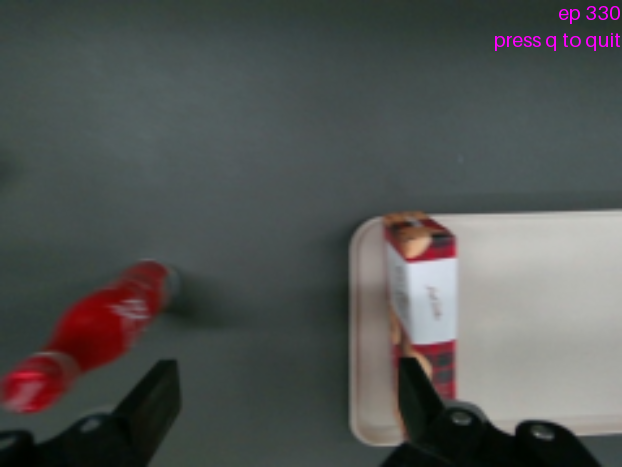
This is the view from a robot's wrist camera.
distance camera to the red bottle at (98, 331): 26.3 centimetres.
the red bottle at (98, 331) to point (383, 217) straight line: 26.8 centimetres.
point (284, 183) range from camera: 38.4 centimetres.
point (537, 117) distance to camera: 38.1 centimetres.
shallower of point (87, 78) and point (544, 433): Point (544, 433).
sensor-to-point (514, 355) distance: 43.0 centimetres.
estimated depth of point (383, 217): 38.5 centimetres.
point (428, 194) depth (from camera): 39.2 centimetres.
